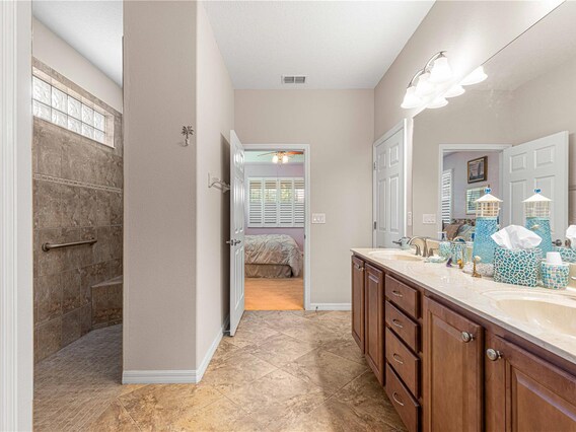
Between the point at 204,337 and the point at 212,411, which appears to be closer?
the point at 212,411

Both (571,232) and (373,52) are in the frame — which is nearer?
(571,232)

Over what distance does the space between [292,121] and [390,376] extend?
2.90 m

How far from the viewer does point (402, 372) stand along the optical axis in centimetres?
152

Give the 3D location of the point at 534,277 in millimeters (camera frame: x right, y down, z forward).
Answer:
(1045, 260, 1232)

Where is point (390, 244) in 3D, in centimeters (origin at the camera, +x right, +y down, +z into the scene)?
(108, 30, 305)

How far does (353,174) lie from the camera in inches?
142

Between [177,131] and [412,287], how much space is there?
179cm

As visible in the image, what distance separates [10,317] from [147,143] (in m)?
1.76

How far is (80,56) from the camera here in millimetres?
2812

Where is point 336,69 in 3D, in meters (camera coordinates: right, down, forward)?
(0.52, -1.59, 3.12)

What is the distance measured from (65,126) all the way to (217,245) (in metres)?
1.85

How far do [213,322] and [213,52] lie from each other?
2.39 metres

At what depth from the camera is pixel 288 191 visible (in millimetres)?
7481

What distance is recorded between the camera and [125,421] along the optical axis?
5.45 feet

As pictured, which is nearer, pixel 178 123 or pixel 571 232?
pixel 571 232

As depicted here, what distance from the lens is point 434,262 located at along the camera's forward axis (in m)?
1.91

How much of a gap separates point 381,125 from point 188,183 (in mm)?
2339

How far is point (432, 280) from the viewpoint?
1.33 metres

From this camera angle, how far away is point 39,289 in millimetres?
2282

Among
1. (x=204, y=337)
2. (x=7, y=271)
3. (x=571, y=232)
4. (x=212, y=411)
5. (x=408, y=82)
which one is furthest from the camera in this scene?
(x=408, y=82)

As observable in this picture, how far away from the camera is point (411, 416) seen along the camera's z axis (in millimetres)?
1387

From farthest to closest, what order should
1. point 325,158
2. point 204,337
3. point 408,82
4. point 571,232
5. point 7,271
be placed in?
point 325,158, point 408,82, point 204,337, point 571,232, point 7,271
